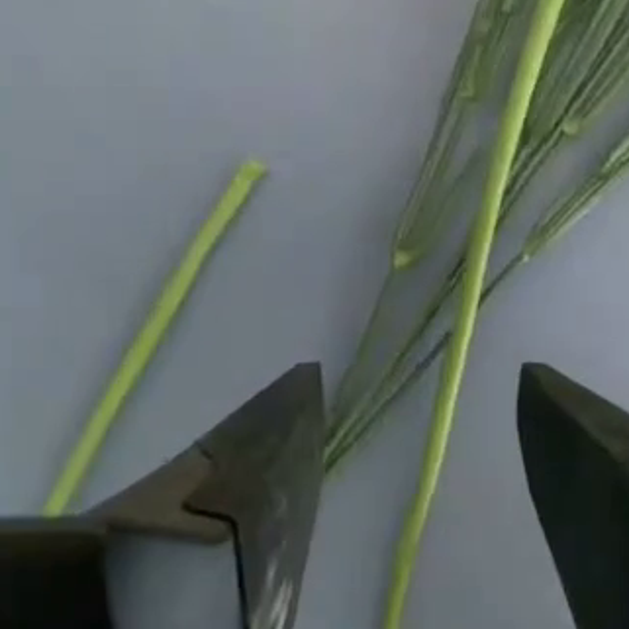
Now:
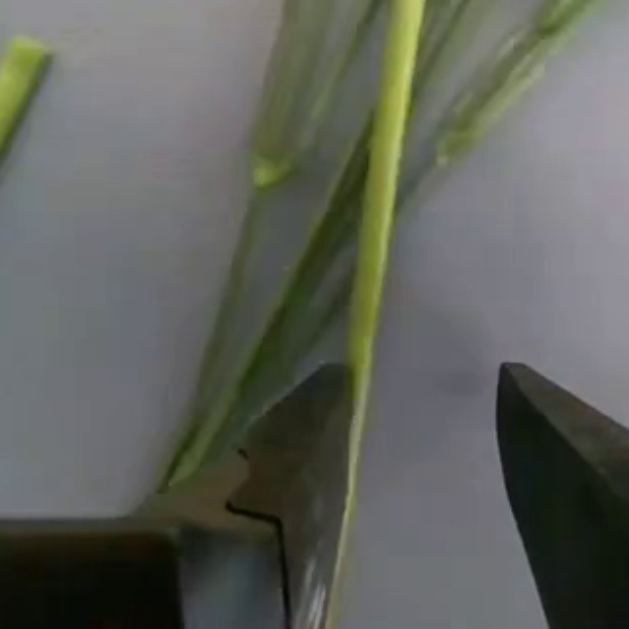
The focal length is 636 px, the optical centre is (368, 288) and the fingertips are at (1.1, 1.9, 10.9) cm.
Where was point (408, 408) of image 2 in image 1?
[482, 430]
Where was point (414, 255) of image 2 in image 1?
[499, 327]
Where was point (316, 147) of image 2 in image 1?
[433, 249]
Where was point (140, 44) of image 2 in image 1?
[324, 170]
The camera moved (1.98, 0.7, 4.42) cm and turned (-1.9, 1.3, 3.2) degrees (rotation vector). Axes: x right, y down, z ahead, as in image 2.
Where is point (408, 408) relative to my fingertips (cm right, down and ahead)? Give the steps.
In image 1: (482, 430)
Lens distortion: small
Without the rotation = (482, 430) rotated by (1.9, -1.3, -3.2) degrees = (474, 401)
Parallax in x = 474 - 408 = 66 px
Pixels from centre = 474 - 368 = 106 px
Depth = (focal length · move right - pixels from centre · move ahead) / parallax = (636 · 1.98 - 106 · 4.42) / 66 = (1259.28 - 468.52) / 66 = 790.76 / 66 = 12.0 cm
Right of the camera = (x - centre x) · depth / focal length = (408 - 368) · 12.0 / 636 = 0.8 cm
Down from the camera = (y - centre y) · depth / focal length = (408 - 288) · 12.0 / 636 = 2.3 cm
Offset = (right, down, depth) - fingertips = (0.8, 2.3, 12.0) - (1.1, 1.9, 10.9) = (-0.3, 0.4, 1.1) cm
Would closing now pinch that exact spot? maybe
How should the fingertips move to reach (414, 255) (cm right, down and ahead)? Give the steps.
In image 1: (499, 327)
Lens distortion: small
Without the rotation = (499, 327) rotated by (1.9, -1.3, -3.2) degrees = (485, 299)
Parallax in x = 485 - 414 = 71 px
Pixels from centre = 485 - 368 = 117 px
Depth = (focal length · move right - pixels from centre · move ahead) / parallax = (636 · 1.98 - 117 · 4.42) / 71 = (1259.28 - 517.14) / 71 = 742.14 / 71 = 10.5 cm
Right of the camera = (x - centre x) · depth / focal length = (414 - 368) · 10.5 / 636 = 0.8 cm
Down from the camera = (y - centre y) · depth / focal length = (255 - 288) · 10.5 / 636 = -0.5 cm
Offset = (right, down, depth) - fingertips = (0.8, -0.5, 10.5) - (1.1, 1.9, 10.9) = (-0.3, -2.4, -0.4) cm
Would closing now pinch that exact spot? no
